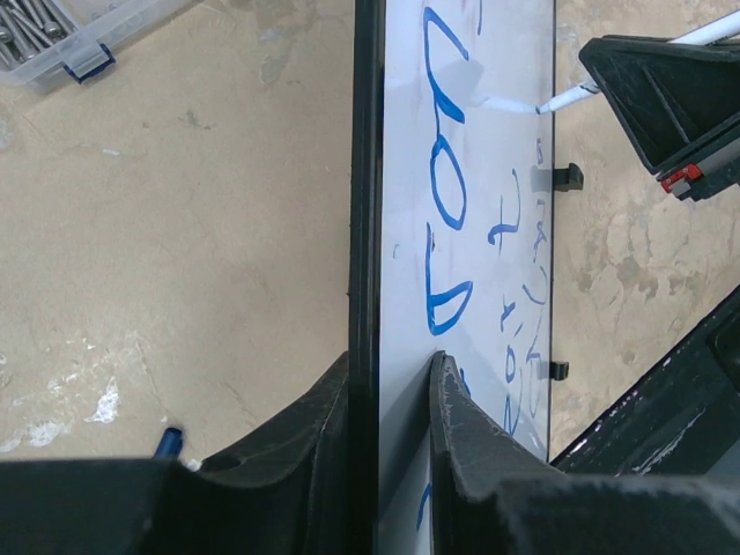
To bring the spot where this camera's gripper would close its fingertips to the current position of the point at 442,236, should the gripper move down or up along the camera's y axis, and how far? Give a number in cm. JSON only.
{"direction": "up", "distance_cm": 3.8}

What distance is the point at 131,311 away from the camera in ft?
1.087

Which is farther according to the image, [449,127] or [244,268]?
[244,268]

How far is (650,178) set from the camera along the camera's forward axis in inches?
16.25

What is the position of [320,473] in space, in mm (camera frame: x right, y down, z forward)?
(-6, 26, 66)

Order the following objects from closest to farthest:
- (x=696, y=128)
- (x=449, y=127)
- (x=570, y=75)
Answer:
(x=449, y=127)
(x=696, y=128)
(x=570, y=75)

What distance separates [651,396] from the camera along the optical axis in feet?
1.358

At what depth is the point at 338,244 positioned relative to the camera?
0.358 meters

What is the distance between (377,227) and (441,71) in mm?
62

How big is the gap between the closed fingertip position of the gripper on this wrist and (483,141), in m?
0.089

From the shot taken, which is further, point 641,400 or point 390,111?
point 641,400

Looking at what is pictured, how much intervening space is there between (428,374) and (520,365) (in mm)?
120

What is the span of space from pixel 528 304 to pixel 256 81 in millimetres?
235

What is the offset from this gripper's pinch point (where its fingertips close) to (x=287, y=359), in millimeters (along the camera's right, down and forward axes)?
(-64, 31, 204)

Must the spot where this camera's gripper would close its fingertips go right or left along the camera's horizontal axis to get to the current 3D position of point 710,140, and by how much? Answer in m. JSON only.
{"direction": "right", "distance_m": 0.157}

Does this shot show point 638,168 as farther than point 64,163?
Yes

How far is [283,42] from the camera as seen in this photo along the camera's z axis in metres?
0.347

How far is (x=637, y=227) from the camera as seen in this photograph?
41.1 cm

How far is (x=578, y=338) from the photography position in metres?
0.401

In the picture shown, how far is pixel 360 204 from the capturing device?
109 millimetres

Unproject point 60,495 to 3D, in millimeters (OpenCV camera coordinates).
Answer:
(-21, 15, 35)

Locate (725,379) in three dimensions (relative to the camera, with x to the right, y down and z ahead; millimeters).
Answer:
(332, 96, 428)

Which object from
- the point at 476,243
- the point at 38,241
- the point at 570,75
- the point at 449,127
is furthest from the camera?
the point at 570,75

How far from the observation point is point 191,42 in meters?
0.335

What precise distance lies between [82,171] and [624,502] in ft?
1.181

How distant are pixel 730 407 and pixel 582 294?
19.5 cm

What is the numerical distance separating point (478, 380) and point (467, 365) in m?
0.014
